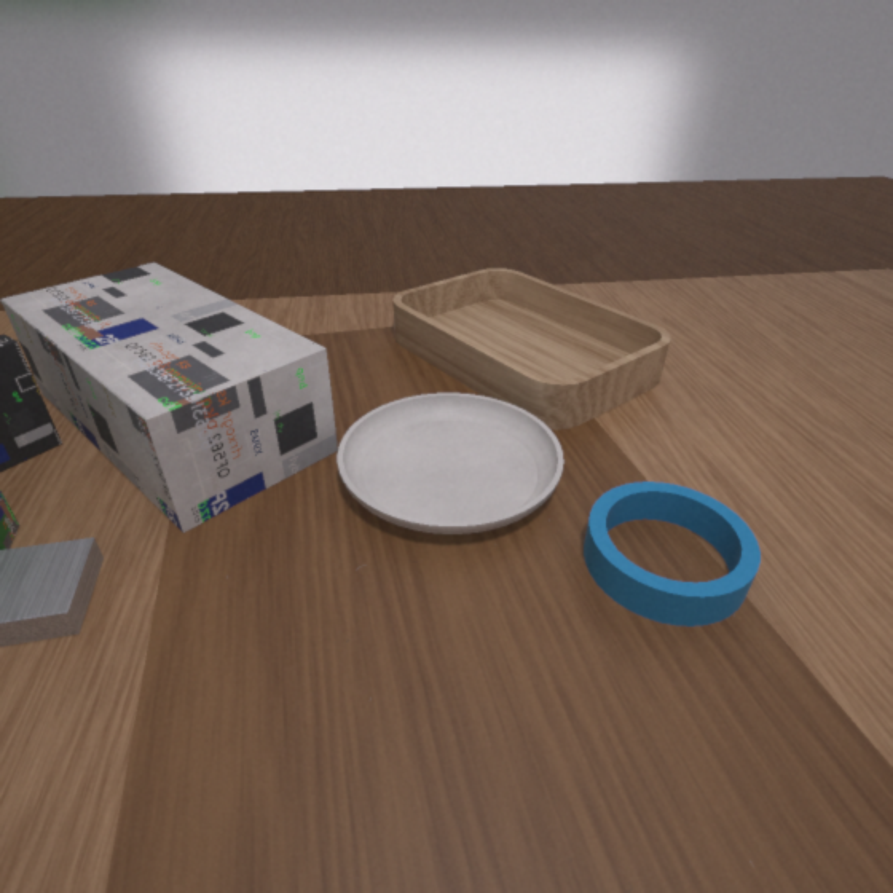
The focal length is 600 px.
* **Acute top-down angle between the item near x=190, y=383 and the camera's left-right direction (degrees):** 43°
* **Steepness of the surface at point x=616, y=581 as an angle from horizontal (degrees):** 90°
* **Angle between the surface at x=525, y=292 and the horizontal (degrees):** 90°
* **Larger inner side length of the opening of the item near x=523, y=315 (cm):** 22.5 cm
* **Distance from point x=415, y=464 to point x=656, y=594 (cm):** 18.8 cm
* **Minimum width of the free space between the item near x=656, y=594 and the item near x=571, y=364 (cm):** 10.1 cm
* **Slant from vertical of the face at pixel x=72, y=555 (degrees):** 90°
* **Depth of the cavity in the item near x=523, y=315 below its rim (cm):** 3.3 cm
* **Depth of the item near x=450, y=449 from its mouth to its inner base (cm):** 1.6 cm
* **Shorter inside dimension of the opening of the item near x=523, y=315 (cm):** 14.9 cm
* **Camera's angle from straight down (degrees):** 55°
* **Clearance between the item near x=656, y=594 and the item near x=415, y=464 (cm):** 2.9 cm
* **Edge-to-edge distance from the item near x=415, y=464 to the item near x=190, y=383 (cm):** 1.0 cm
